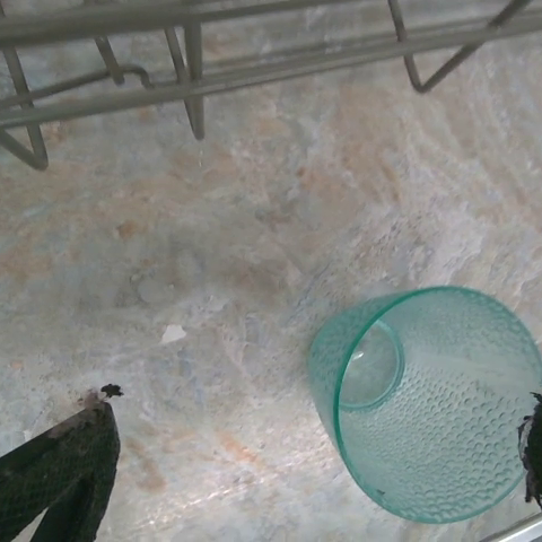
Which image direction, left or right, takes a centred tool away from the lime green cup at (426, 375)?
left
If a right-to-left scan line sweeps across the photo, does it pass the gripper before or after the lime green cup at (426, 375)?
after
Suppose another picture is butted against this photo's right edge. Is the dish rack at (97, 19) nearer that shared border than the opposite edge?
no
